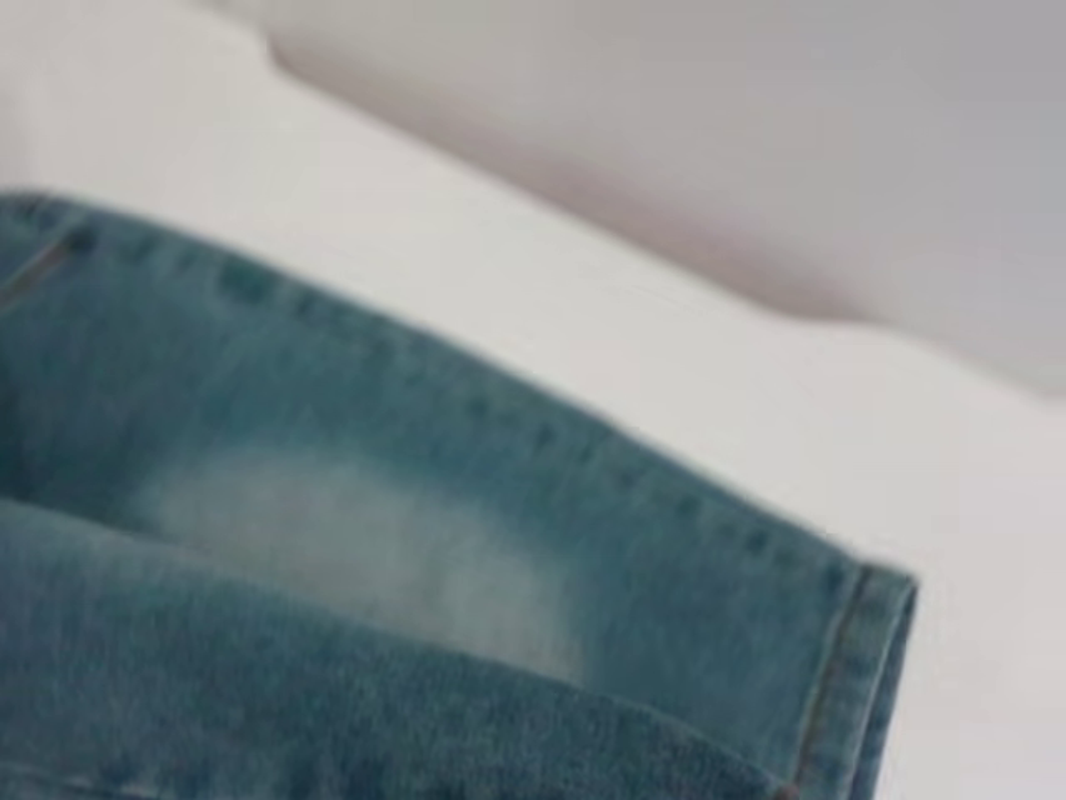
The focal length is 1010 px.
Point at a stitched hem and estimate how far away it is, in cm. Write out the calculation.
Location: (856, 667)
Edges: (824, 678), (895, 694)
Size in pixels = √((895 - 824)² + (694 - 678)²) = 73 px
True size ≈ 2.2 cm
Distance = focal length · true size / size in pixels = 1010 · 2.2 / 73 = 30.4 cm
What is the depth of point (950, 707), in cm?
32.2
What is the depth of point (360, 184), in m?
0.482
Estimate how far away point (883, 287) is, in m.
0.445
